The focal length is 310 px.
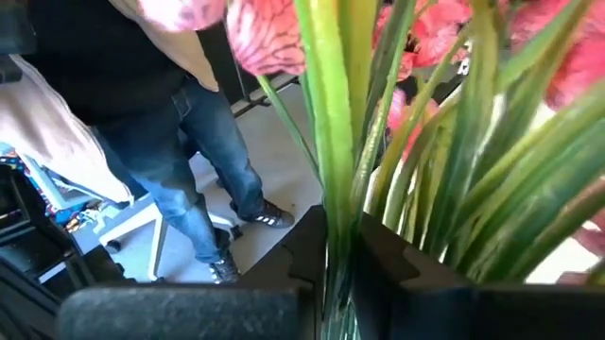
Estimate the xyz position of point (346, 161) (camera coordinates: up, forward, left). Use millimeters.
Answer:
(2, 85, -12)

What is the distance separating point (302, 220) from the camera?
0.287 ft

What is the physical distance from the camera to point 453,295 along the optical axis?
44 millimetres

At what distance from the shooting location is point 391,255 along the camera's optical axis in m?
0.069

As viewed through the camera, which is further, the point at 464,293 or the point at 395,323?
the point at 395,323

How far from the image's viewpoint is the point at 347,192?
8.7 centimetres

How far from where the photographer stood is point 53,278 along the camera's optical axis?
0.394 meters

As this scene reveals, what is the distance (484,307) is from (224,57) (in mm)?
2297

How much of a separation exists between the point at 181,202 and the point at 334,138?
84.4cm

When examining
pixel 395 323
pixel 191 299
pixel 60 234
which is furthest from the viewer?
pixel 60 234

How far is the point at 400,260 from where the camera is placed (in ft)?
0.218

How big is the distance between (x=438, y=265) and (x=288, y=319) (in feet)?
0.136

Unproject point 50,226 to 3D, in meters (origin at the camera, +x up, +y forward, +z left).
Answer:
(-0.073, 0.388, 0.322)

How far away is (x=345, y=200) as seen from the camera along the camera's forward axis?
0.288 ft

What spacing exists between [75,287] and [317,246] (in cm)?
44.6

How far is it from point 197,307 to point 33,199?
465 millimetres

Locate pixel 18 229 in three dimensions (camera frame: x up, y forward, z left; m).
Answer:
(-0.068, 0.345, 0.324)

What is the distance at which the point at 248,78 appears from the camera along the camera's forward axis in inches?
93.08

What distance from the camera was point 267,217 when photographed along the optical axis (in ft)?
4.149

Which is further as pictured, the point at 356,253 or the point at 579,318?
the point at 356,253

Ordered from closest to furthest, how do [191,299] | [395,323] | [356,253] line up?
[191,299] → [395,323] → [356,253]

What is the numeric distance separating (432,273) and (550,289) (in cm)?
2.7

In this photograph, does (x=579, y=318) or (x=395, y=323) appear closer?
(x=579, y=318)
